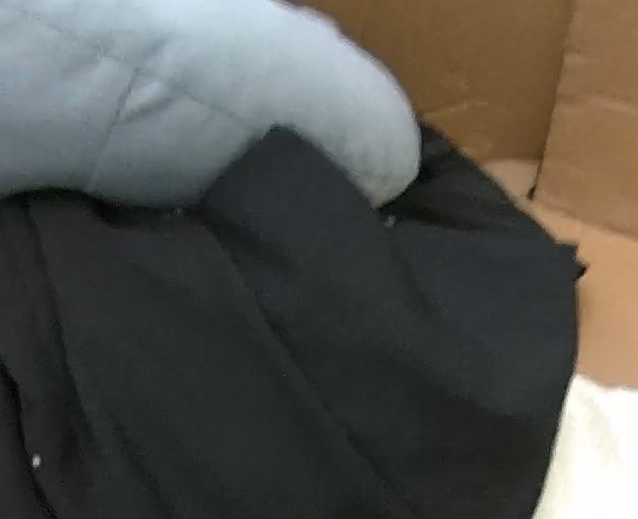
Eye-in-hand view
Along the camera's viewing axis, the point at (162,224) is 17.8 cm out.
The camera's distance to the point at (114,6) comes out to 16.2 cm.
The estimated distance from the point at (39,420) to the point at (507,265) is 13.3 cm.
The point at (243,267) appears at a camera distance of 16.9 cm.
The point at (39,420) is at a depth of 13.6 cm.
